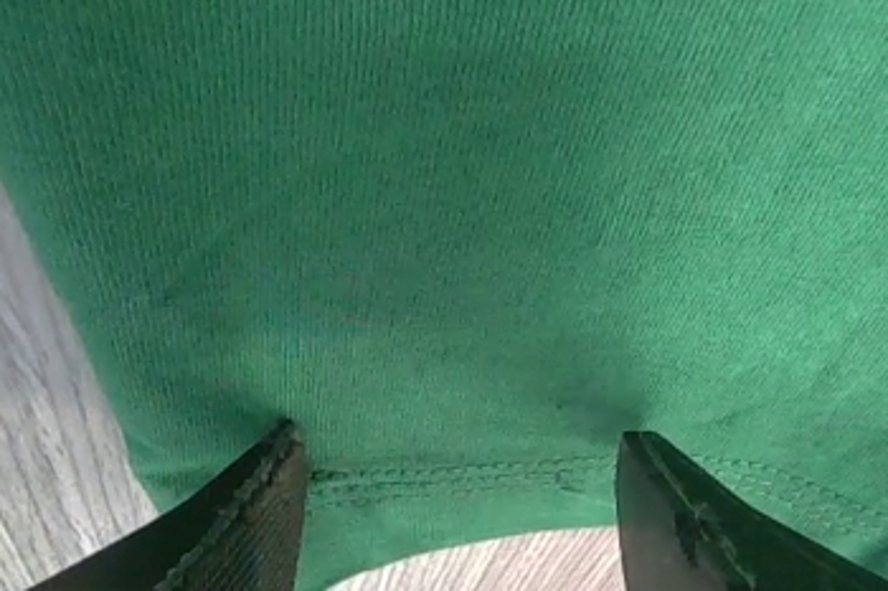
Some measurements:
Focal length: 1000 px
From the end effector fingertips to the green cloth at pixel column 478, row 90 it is 0.07m.
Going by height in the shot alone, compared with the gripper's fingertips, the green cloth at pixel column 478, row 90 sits higher.
